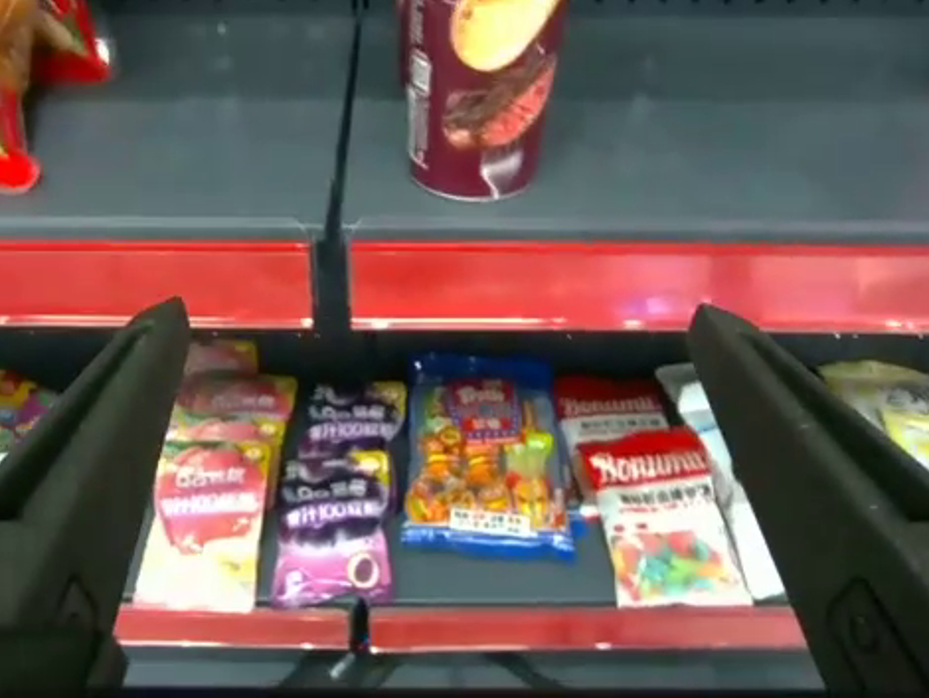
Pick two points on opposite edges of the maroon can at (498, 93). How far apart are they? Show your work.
Real size ≈ 6.3 cm
Edges: (406, 93), (550, 93)
Size in pixels = 550 - 406 = 144 px
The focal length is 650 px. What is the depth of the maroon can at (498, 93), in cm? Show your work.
Depth = focal length · real size / size in pixels = 650 · 6.3 / 144 = 28.4 cm
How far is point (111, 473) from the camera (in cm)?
9.0
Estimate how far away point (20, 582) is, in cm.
6.9
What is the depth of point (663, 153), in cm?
33.8
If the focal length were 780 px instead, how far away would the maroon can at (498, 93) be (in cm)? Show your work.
Depth = focal length · real size / size in pixels = 780 · 6.3 / 144 = 34.1 cm
